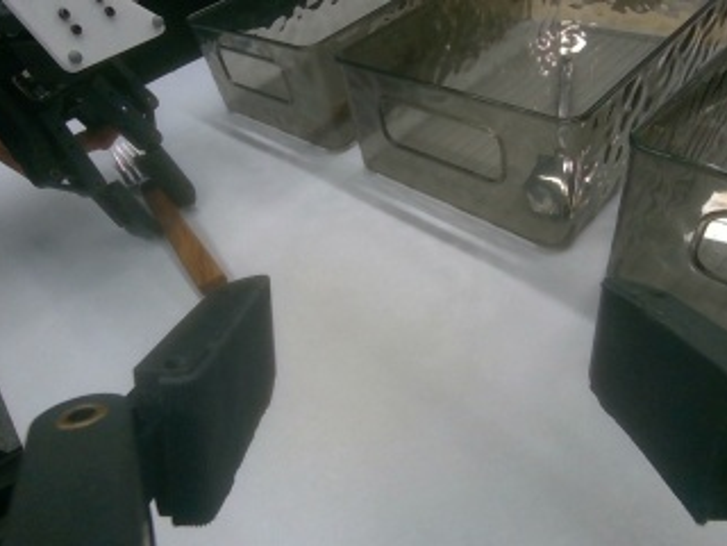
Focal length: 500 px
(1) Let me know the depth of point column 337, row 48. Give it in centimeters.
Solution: approx. 31.1 centimeters
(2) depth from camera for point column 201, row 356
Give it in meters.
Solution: approx. 0.070 meters
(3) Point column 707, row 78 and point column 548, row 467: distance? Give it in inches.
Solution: approx. 7.0 inches
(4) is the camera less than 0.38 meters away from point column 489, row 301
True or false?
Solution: true
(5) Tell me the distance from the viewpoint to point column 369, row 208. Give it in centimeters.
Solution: approx. 30.6 centimeters
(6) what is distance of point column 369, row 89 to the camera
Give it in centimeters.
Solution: approx. 27.6 centimeters
